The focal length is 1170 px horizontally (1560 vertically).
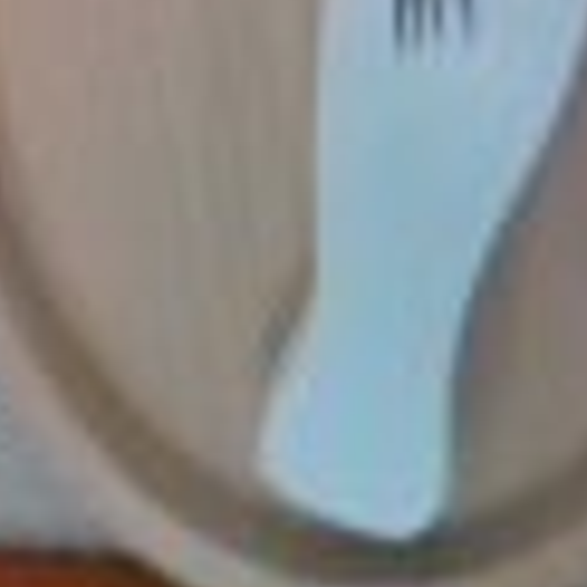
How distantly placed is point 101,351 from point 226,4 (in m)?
0.04

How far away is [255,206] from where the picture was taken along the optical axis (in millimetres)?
157

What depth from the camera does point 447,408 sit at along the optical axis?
161 mm

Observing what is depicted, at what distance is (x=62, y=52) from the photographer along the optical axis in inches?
6.02

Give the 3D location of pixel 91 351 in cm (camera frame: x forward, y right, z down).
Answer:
(16.4, -2.8, 0.6)

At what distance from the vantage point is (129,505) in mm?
165

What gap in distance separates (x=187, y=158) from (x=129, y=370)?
0.03m

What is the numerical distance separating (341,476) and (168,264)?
3.2 cm

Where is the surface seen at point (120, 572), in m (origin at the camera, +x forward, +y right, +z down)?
(0.181, -0.027, 0.032)

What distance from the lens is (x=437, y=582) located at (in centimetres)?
16.6

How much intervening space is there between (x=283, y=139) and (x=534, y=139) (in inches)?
1.27

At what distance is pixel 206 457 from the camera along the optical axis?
0.551 ft

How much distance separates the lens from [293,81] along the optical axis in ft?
0.50

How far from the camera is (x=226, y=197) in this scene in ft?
0.52
